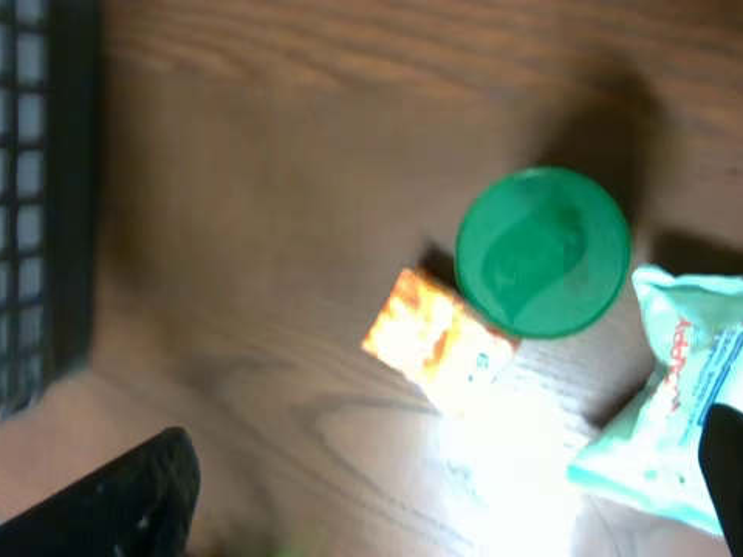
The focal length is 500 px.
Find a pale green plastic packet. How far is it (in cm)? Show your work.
Position in the image: (729, 324)
Edges: (654, 512), (732, 278)
Span in the image = sqrt((732 - 654)^2 + (512 - 278)^2) = 247 px
True span ≈ 11.7 cm
Depth = focal length * true span / span in the image = 500 * 11.7 / 247 = 23.7 cm
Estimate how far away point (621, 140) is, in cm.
24.9
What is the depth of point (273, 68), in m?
0.316
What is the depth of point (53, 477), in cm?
45.9
